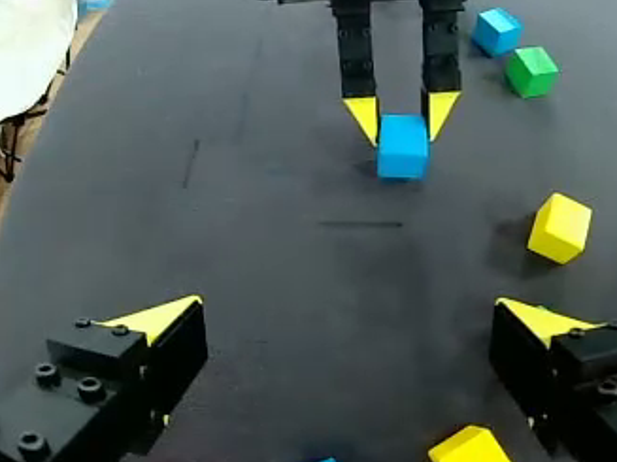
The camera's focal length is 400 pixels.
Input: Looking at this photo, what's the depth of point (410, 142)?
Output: 0.237 m
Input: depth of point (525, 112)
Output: 0.278 m
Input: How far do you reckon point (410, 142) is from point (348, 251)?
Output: 0.079 m
